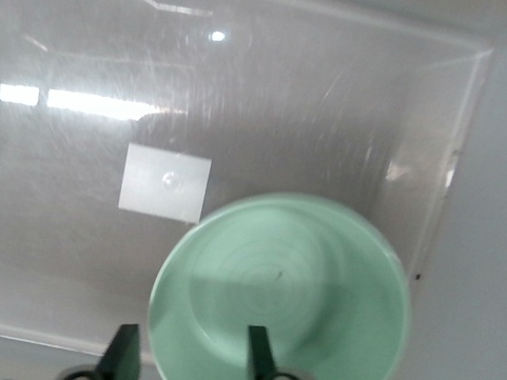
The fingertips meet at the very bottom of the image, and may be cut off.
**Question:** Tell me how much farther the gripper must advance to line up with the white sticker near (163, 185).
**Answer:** 6.7 cm

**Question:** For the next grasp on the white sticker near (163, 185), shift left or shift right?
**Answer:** Left

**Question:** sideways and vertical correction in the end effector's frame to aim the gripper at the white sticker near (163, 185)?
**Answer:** Left by 1.9 cm and up by 7.0 cm

